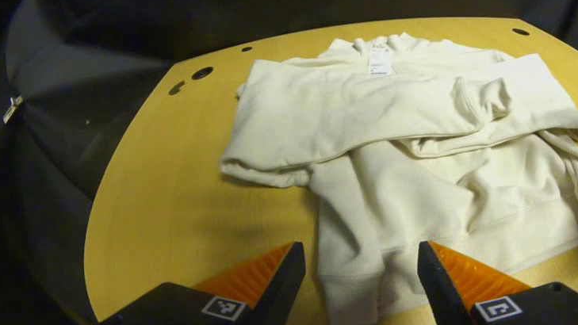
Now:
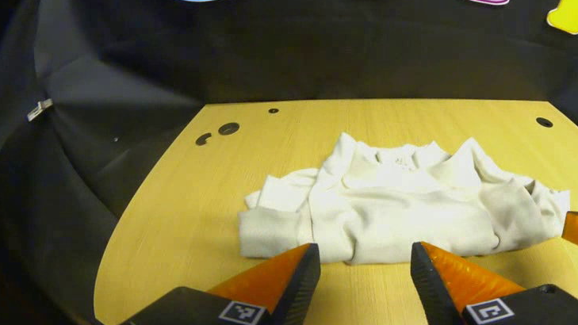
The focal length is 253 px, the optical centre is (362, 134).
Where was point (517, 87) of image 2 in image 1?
[487, 6]
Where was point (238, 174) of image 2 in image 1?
[221, 100]
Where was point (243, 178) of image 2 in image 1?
[227, 102]
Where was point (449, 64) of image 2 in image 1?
out of view
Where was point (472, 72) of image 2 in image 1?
out of view
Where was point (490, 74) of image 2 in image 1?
out of view
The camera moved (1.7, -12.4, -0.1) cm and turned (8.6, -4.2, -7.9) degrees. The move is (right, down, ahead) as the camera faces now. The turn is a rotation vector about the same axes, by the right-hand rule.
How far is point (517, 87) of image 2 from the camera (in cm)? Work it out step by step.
In image 1: (487, 6)
Lens distortion: too large to triangulate
Depth ≈ 59.4 cm
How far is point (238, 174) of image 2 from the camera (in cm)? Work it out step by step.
In image 1: (221, 100)
Lens distortion: too large to triangulate
Depth ≈ 42.7 cm
